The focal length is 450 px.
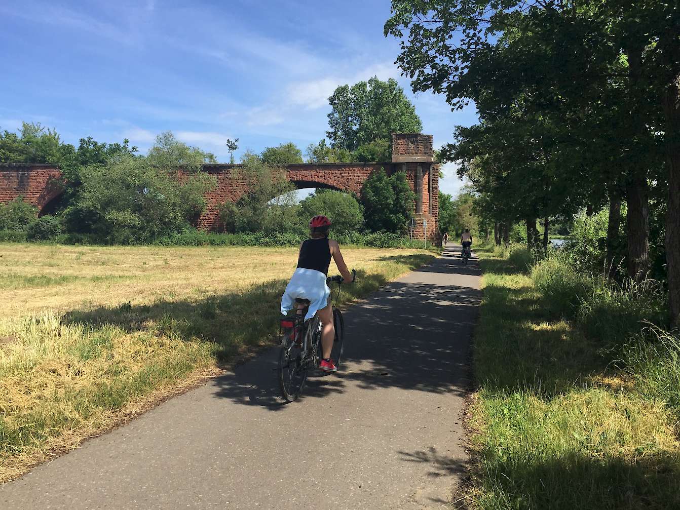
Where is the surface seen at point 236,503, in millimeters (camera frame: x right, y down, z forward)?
(-612, 1475, 2643)

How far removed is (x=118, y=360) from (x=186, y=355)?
0.71 metres

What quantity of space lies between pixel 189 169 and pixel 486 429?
39.2 m

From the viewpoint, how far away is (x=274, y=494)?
8.98ft

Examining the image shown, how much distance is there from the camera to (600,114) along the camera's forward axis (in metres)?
6.21

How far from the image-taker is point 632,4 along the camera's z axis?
18.4 ft

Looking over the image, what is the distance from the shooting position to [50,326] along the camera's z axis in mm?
5664

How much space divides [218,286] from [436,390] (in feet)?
28.3

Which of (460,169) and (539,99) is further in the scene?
(460,169)

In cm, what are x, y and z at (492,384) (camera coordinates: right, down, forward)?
(153, 130, 448)

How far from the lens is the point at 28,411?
3588 millimetres

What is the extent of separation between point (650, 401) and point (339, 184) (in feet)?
118

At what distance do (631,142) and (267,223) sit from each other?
32942 millimetres

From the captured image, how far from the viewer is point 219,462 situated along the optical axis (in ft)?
10.3

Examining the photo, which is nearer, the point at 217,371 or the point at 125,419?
the point at 125,419

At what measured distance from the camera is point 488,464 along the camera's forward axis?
296 centimetres

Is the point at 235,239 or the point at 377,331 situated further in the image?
the point at 235,239

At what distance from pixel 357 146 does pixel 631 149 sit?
218ft

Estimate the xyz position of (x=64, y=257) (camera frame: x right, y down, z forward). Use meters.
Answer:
(-13.76, 0.10, 22.27)

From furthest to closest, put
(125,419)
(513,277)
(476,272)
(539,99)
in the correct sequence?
(476,272), (513,277), (539,99), (125,419)

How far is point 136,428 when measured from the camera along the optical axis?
144 inches

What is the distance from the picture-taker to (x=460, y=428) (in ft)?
12.2

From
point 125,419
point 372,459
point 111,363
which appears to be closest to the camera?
point 372,459
